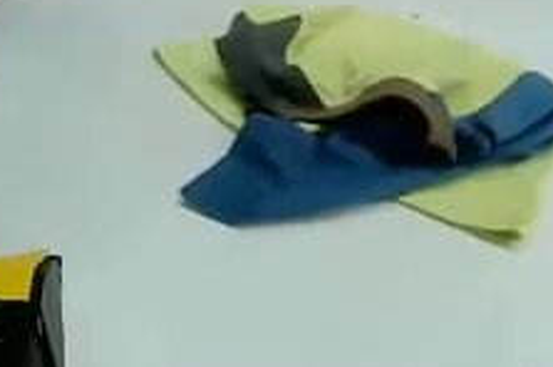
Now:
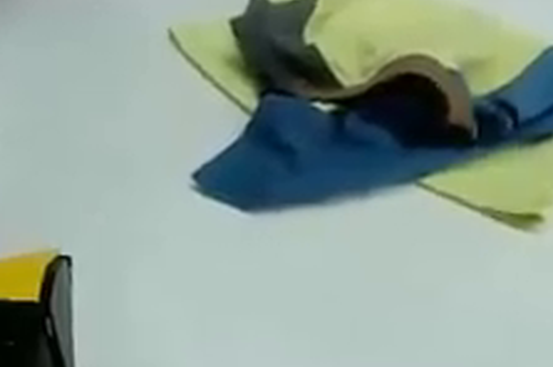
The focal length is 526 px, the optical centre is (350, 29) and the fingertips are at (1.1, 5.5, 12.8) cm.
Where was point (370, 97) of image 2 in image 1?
[353, 118]
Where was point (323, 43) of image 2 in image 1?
[306, 64]
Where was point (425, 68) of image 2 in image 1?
[406, 90]
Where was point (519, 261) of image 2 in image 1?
[499, 276]
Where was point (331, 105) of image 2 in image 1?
[314, 125]
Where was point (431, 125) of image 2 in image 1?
[411, 145]
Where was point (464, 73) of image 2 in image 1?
[444, 95]
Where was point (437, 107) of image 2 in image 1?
[418, 128]
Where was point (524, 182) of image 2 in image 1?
[501, 200]
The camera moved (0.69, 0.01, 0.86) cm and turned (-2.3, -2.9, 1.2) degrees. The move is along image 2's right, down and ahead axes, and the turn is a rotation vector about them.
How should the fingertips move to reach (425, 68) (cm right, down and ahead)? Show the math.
In image 1: (406, 90)
Lens distortion: small
With the camera's turn undone = (406, 90) rotated by (2.3, 2.9, -1.2) degrees = (434, 68)
Parallax in x = 434 - 425 = 9 px, too small to triangulate
Estimated depth: about 31.0 cm
Right of the camera = (x - centre x) * depth / focal length = (425 - 350) * 31.0 / 526 = 4.4 cm
Down from the camera = (y - centre y) * depth / focal length = (68 - 29) * 31.0 / 526 = 2.3 cm
Offset = (right, down, depth) - fingertips = (4.4, 2.3, 31.0) - (1.1, 5.5, 12.8) = (3.3, -3.2, 18.2) cm
Between the fingers? no
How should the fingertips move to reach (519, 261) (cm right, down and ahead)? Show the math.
In image 1: (499, 276)
Lens distortion: too large to triangulate
Estimated depth: about 23.5 cm
Right of the camera: about 8.4 cm
Down from the camera: about 11.6 cm
Offset = (right, down, depth) - fingertips = (8.4, 11.6, 23.5) - (1.1, 5.5, 12.8) = (7.3, 6.1, 10.7) cm
Between the fingers? no
